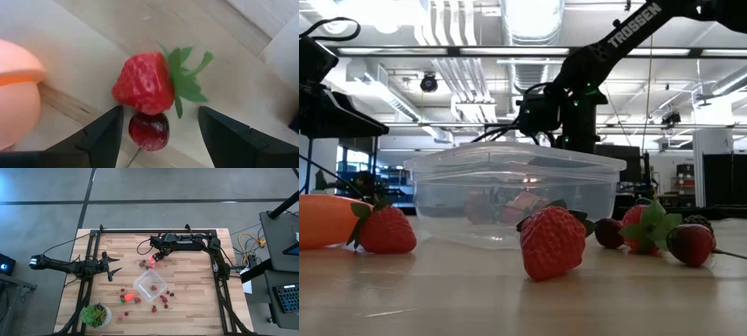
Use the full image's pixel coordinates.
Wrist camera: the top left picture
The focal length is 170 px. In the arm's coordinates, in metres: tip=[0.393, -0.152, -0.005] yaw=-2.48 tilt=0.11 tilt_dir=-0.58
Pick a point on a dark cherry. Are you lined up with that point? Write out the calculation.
Dark cherry: pixel (149, 130)
Going straight down, the gripper lands at: (165, 114)
Error right in the picture: about -0.010 m
Error up in the picture: about -0.005 m
Picture right, in the arm's axes = (cos(yaw), sin(yaw)) = (cos(-2.48), sin(-2.48)) = (-0.789, -0.614)
Picture up, in the arm's axes = (-sin(yaw), cos(yaw)) = (0.614, -0.789)
Move = error right * picture right + error up * picture up = -0.010 * (-0.789, -0.614) + (-0.005) * (0.614, -0.789) = (0.005, 0.010) m
New position = tip + move = (0.393, -0.152) + (0.005, 0.010) = (0.398, -0.142) m
Distance to move = sqrt(0.005^2 + 0.010^2) = 0.011 m
Lined up (within 0.02 m)? 0.011 < 0.02, so yes
